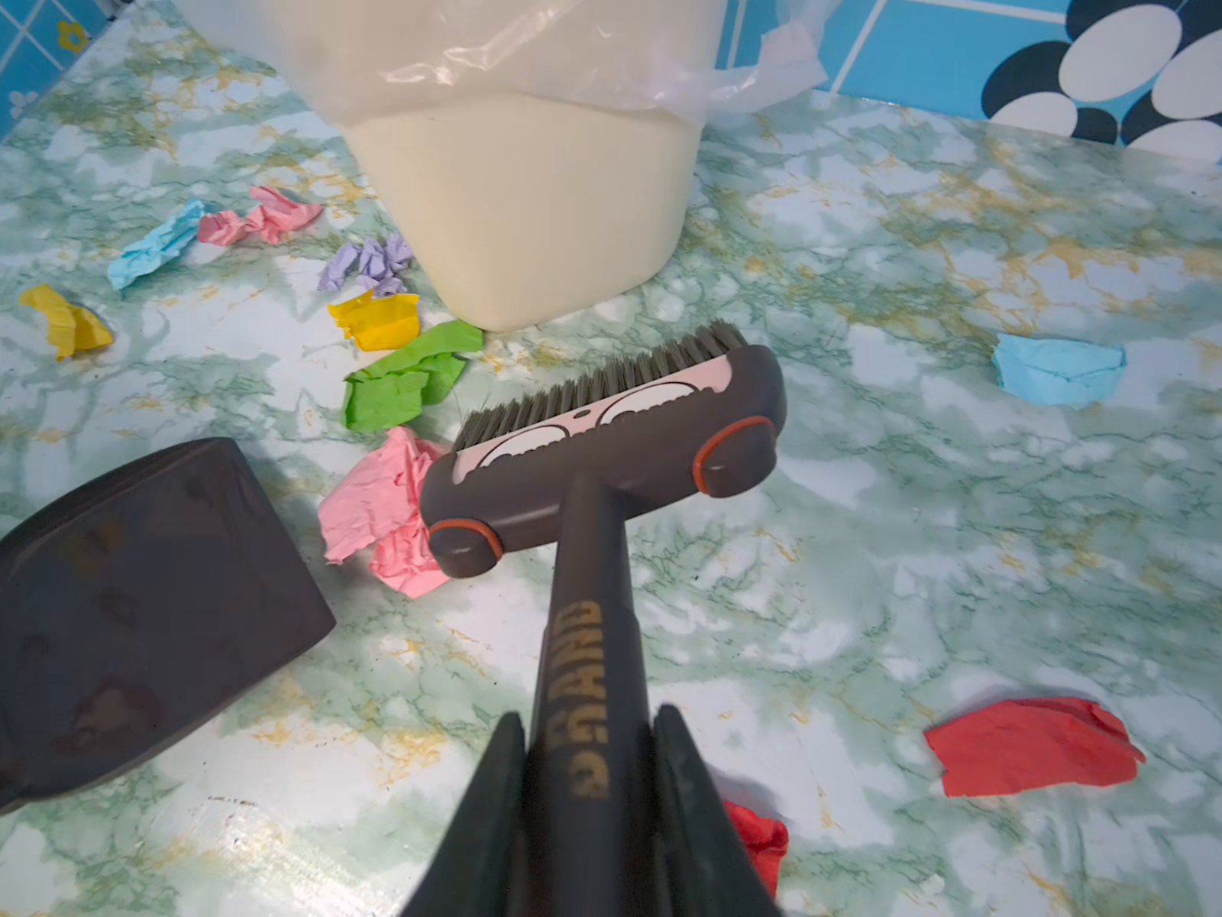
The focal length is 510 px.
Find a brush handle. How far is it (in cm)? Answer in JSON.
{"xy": [592, 772], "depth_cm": 7.9}
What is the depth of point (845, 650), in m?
0.278
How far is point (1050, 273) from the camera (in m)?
0.347
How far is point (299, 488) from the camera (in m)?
0.337
